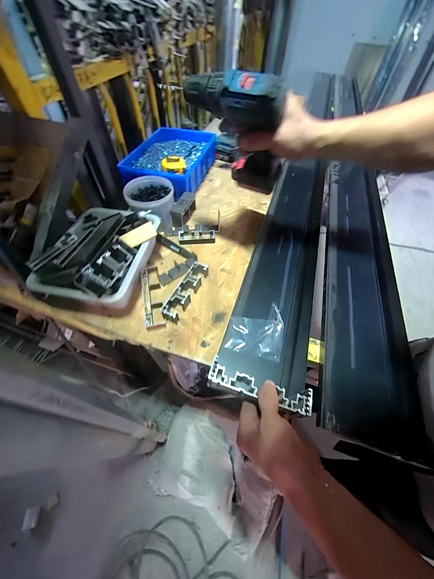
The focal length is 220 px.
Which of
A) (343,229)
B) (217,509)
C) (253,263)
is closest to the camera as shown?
(253,263)

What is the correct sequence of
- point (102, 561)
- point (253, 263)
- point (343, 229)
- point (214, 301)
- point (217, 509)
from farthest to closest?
point (102, 561), point (217, 509), point (343, 229), point (253, 263), point (214, 301)

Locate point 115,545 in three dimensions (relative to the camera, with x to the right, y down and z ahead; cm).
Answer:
(-41.1, 103.2, 87.3)

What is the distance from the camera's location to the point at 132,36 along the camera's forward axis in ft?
2.14

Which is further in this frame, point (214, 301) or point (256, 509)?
point (256, 509)

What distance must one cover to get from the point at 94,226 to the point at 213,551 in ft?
4.32

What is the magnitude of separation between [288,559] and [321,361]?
1.11m

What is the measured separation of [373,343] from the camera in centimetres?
42.9

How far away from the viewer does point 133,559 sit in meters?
0.86

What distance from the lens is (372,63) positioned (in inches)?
58.38

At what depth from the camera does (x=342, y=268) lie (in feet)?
1.70

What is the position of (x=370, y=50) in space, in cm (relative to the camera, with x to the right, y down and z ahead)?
(102.4, -159.0, 143.8)

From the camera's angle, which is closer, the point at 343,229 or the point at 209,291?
the point at 209,291

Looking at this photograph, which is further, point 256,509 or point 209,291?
point 256,509

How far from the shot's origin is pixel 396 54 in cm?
144.0

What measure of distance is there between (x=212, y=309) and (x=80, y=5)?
2.282 feet

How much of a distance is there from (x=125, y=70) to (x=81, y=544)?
1.75m

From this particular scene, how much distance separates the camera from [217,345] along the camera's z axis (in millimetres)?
395

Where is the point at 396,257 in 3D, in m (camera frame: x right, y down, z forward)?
(1.676, -0.303, 2.019)

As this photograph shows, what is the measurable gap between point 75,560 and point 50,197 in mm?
1323

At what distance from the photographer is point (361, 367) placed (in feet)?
1.32

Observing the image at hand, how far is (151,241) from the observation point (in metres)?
0.45

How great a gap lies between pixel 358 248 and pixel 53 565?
156.0 centimetres
